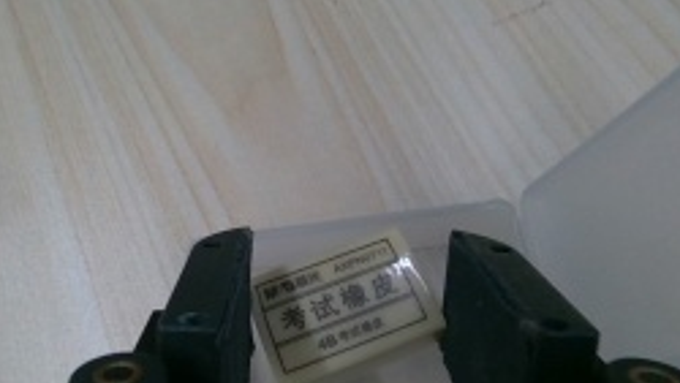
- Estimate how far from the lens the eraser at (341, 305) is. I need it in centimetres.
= 8.9
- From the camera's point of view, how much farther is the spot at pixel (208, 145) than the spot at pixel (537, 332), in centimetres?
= 9.0
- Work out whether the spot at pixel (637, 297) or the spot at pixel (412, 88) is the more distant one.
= spot at pixel (412, 88)
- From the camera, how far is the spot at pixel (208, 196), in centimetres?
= 15.2
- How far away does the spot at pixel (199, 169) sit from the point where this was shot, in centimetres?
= 15.5
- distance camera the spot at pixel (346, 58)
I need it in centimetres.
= 17.2
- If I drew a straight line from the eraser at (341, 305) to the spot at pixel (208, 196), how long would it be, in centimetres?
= 7.4
